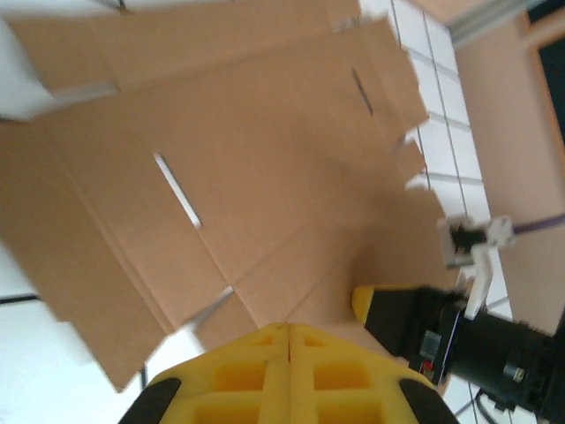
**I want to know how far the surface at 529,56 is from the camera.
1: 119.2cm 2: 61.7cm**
2

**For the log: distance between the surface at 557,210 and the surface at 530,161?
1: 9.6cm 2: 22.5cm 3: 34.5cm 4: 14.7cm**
1

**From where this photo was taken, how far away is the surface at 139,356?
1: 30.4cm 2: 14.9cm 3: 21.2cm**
3

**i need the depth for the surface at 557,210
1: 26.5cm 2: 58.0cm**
2

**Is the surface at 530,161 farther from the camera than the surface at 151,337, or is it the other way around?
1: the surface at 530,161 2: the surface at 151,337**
1

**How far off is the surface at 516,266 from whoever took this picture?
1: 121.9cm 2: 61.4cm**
2

